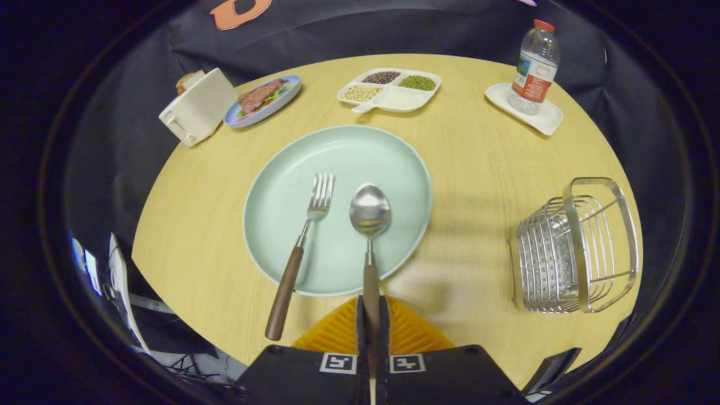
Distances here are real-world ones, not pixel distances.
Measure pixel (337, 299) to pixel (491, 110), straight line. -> approx. 367 millimeters
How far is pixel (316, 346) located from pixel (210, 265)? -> approx. 239 millimeters
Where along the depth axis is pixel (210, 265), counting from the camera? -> approx. 221 millimeters
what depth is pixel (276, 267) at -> approx. 186 millimeters
